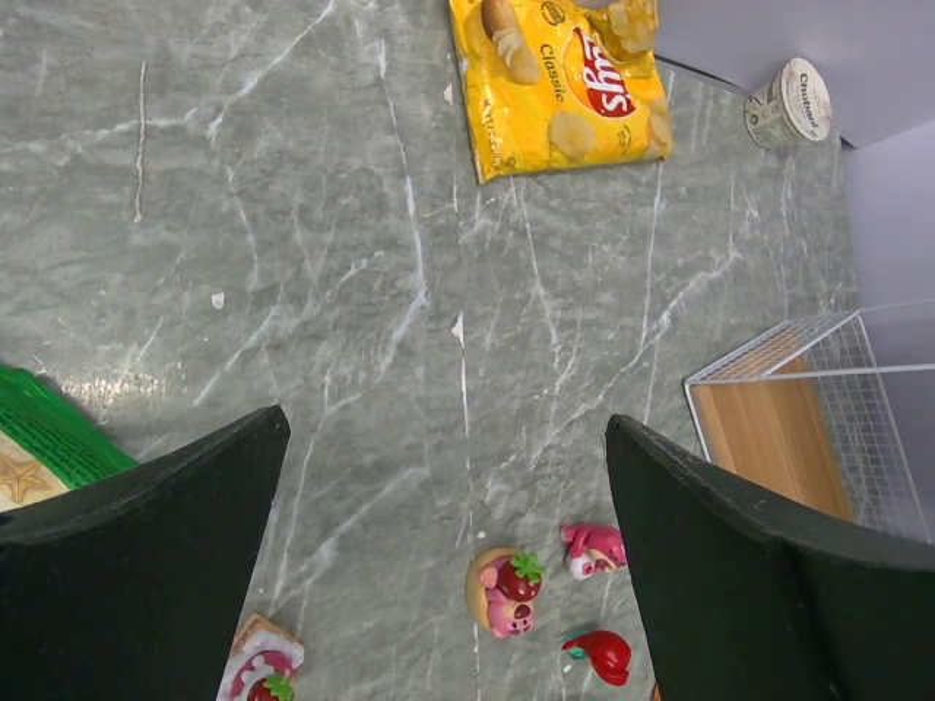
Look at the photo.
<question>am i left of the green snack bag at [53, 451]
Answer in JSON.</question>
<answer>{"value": false}</answer>
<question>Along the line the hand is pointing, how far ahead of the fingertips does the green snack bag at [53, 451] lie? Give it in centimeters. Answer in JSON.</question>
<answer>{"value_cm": 4.6}</answer>
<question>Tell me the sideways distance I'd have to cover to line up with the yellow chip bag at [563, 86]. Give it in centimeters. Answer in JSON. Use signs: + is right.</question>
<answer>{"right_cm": 8.6}</answer>
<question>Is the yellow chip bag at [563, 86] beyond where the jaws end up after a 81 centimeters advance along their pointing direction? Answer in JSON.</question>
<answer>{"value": false}</answer>
